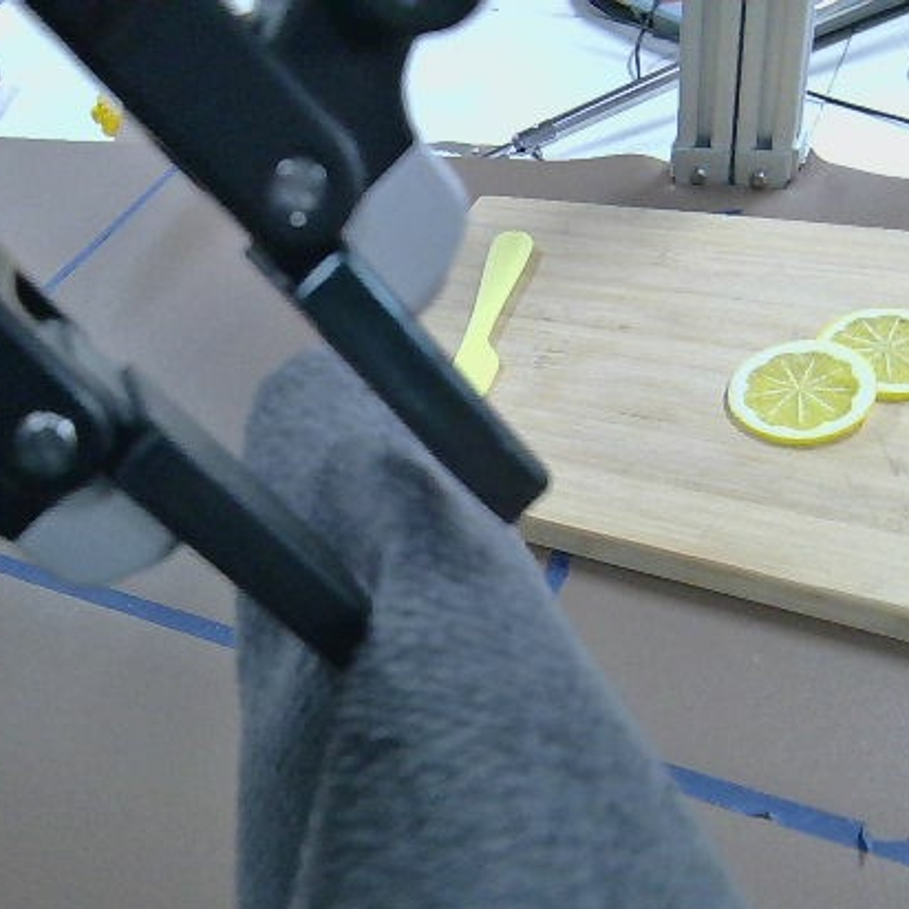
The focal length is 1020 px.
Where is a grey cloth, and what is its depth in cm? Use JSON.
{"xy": [482, 877], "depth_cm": 12.0}
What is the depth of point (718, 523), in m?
0.398
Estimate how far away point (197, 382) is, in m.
0.567
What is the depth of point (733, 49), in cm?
52.6
